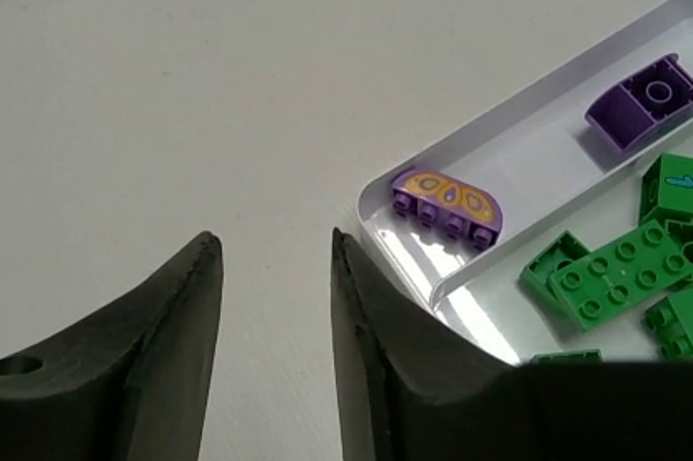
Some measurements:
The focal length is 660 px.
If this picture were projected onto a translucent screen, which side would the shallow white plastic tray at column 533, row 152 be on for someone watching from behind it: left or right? left
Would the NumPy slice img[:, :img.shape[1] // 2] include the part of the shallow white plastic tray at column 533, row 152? no
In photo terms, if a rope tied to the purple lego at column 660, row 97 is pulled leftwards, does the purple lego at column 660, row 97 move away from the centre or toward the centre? toward the centre
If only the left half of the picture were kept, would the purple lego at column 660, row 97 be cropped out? yes
